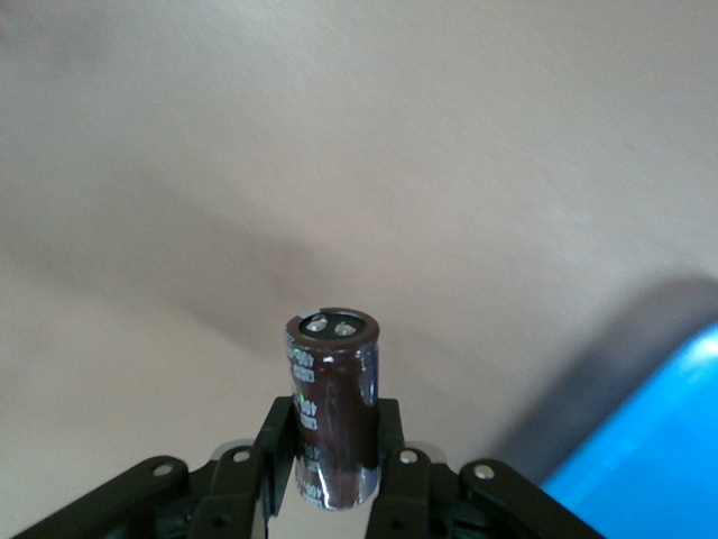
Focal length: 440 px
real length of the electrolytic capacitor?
65 mm

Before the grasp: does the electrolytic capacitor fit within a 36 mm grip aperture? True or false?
true

